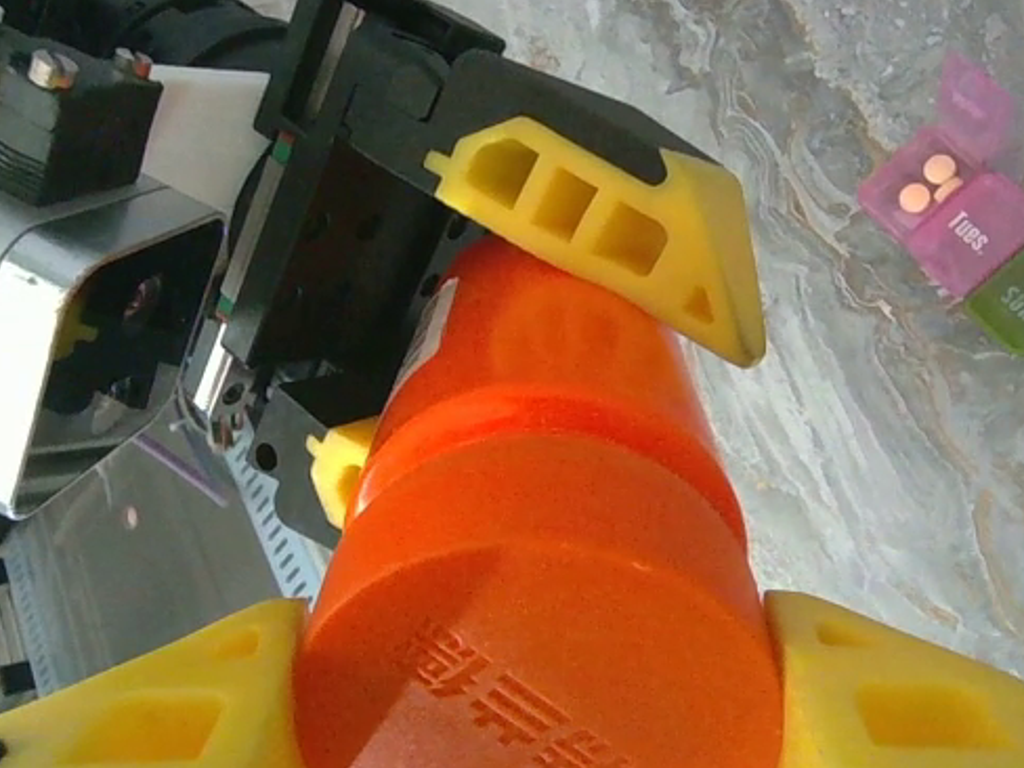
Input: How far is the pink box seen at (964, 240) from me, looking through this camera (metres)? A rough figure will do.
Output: 0.29 metres.
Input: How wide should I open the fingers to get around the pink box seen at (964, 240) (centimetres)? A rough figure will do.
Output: 3 centimetres.
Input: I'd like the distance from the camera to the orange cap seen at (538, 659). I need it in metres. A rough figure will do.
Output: 0.08 metres.
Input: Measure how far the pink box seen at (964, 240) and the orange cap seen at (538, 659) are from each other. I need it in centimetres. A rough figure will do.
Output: 27 centimetres.
